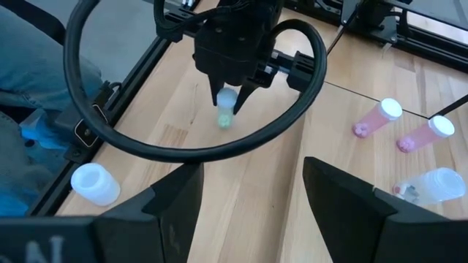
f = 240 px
### In this photo, which way should my eyes move to go from the white cap at (95, 185) to the tiny pink bottle at (385, 112), left or right?
right

### After a horizontal flip of the image, would the tiny pink bottle at (385, 112) sit on the left side of the white cap at (95, 185)?
yes

